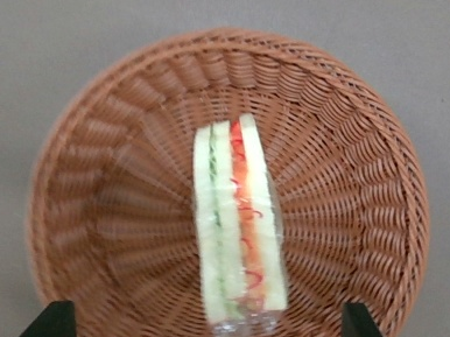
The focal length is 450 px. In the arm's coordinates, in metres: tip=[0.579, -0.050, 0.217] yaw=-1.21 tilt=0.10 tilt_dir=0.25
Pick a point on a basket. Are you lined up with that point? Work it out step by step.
Basket: pixel (114, 248)
Going straight down, the gripper lands at: (223, 235)
Offset right in the image ≈ -0.093 m
Offset up in the image ≈ -0.030 m
Image right, in the arm's axes = (cos(yaw), sin(yaw)) = (cos(-1.21), sin(-1.21)) = (0.353, -0.936)
Image up, in the arm's axes = (-sin(yaw), cos(yaw)) = (0.936, 0.353)
Move = offset right × image right + offset up × image up = -0.093 × (0.353, -0.936) + (-0.030) × (0.936, 0.353) = (-0.061, 0.076) m
Goal = tip + move = (0.579, -0.050) + (-0.061, 0.076) = (0.518, 0.026) m
Distance to move = √((-0.061)² + 0.076²) = 0.097 m
Lined up (within 0.02 m)? 0.097 ≥ 0.02, so no
